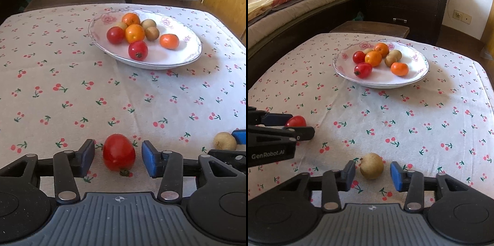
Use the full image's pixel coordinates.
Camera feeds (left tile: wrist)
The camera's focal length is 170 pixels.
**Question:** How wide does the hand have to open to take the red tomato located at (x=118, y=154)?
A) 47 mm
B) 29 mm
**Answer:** B) 29 mm

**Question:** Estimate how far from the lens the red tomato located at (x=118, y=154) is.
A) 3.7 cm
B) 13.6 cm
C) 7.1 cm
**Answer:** B) 13.6 cm

